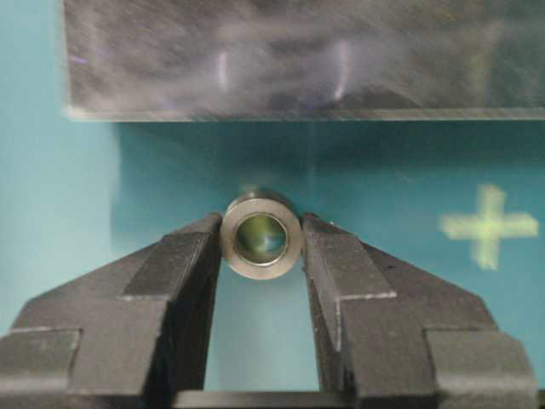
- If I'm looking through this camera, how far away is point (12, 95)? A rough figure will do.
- Around 16 cm
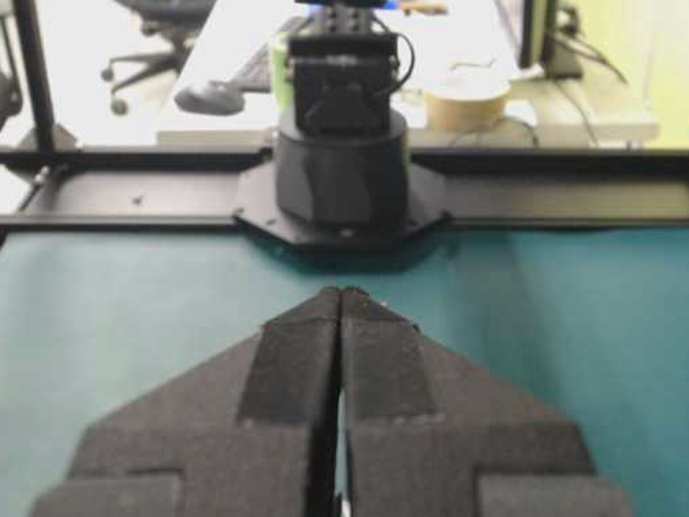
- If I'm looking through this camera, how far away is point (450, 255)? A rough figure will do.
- Around 67 cm
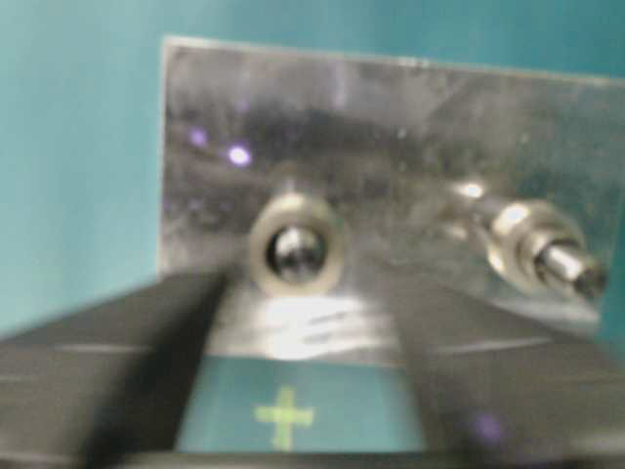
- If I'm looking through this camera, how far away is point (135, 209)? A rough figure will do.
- Around 22 cm
